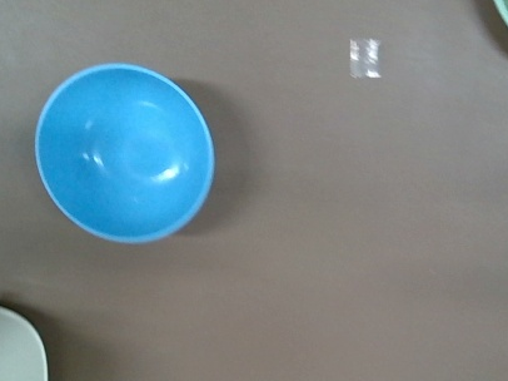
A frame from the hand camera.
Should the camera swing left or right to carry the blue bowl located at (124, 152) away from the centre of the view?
right

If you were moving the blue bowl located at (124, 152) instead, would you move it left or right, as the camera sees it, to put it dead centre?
right

